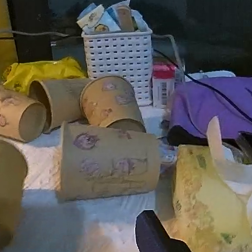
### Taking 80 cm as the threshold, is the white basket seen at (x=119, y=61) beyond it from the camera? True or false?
false

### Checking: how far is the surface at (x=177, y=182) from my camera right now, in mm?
Maybe 212 mm.

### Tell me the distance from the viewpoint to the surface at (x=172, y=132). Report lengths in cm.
The camera is 31.0 cm from the surface at (x=172, y=132).

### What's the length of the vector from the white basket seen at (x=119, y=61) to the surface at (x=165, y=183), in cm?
19.4 cm

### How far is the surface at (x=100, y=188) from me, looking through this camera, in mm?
I'd say 216 mm.

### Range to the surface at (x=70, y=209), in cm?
Around 22.7 cm.

